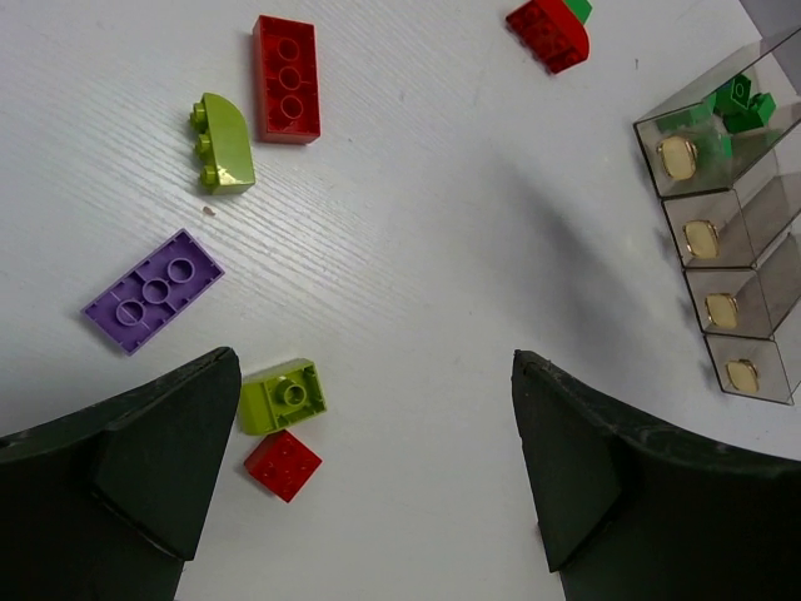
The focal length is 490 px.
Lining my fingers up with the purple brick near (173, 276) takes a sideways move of 10.9 centimeters to the left.
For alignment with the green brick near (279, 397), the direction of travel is left.
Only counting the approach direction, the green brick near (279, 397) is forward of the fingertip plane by 5.9 centimeters.
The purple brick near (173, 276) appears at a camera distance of 25.5 centimeters.
